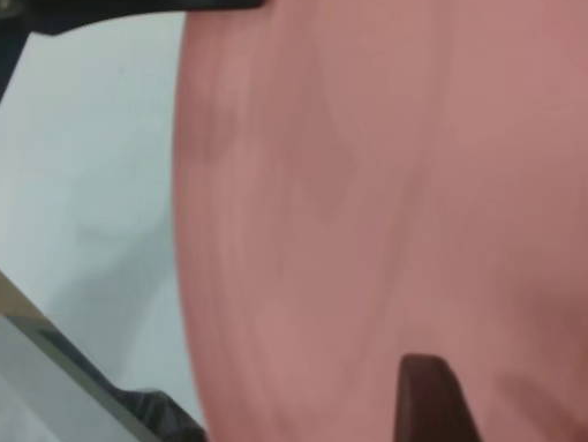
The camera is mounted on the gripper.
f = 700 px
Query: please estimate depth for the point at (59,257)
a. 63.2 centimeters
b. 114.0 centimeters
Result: a. 63.2 centimeters
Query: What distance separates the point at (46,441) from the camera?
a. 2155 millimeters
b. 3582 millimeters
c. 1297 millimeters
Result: c. 1297 millimeters
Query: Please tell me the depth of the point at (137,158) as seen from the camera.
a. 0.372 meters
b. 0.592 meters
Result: b. 0.592 meters
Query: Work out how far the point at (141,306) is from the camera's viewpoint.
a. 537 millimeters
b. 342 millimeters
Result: a. 537 millimeters
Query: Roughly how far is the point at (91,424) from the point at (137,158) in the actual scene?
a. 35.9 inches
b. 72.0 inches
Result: a. 35.9 inches
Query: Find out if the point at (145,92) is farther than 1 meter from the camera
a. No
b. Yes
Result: a. No
